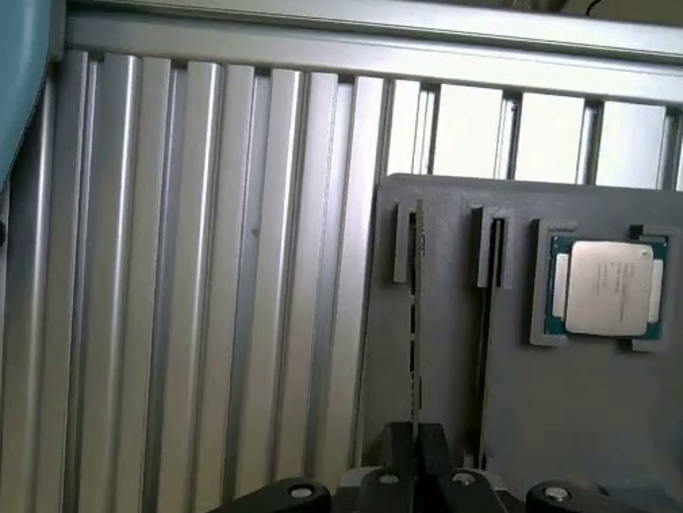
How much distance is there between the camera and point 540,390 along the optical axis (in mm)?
245

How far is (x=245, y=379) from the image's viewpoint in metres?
0.26

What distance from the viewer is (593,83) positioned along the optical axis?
0.25m

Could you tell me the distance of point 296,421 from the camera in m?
0.26

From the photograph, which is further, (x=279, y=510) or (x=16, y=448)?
(x=16, y=448)

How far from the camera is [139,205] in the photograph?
0.26 meters

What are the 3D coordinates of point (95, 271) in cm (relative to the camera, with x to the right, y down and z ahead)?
(-12.0, 0.8, 26.5)

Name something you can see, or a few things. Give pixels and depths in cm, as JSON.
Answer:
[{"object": "processor chip", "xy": [603, 288], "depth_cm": 23.0}]

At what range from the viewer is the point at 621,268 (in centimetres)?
23.0

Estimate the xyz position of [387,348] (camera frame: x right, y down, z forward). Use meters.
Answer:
(0.022, 0.044, 0.252)

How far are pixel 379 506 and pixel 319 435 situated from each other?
0.17 m

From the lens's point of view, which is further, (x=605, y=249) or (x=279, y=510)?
(x=605, y=249)

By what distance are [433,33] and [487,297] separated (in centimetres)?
12.8

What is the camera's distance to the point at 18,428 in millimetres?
266

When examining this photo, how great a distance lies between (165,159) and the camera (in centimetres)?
26.4

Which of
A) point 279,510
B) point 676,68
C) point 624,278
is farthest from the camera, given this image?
point 676,68

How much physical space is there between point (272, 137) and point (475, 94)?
0.10 metres

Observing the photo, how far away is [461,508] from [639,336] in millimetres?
178
